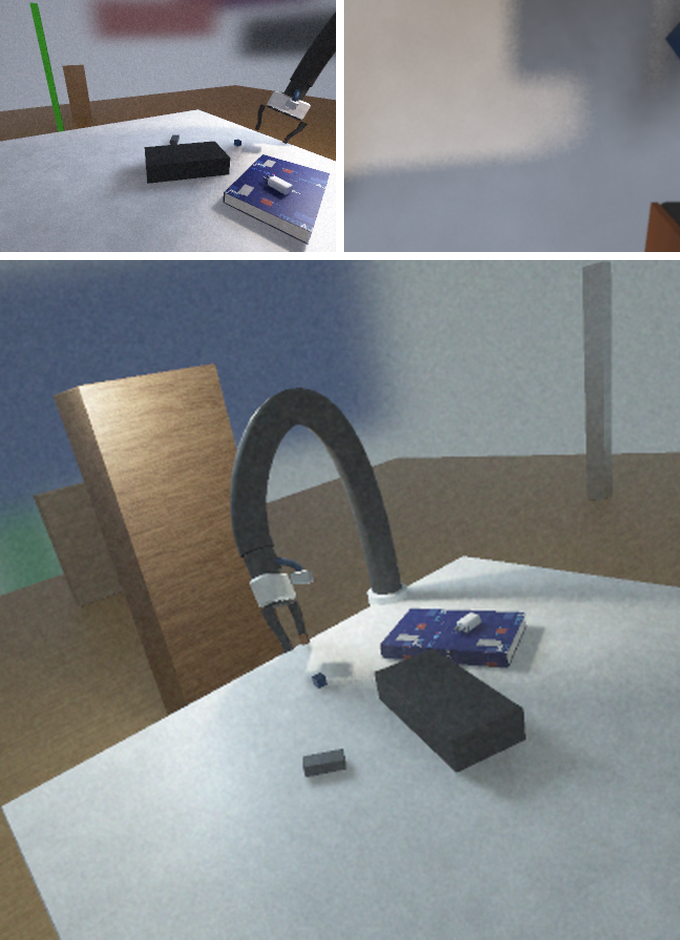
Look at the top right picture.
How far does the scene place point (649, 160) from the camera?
17.1 cm

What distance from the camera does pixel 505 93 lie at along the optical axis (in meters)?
0.15

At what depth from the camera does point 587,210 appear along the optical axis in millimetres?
159

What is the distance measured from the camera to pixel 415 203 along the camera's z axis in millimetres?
134

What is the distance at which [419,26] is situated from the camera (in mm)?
137
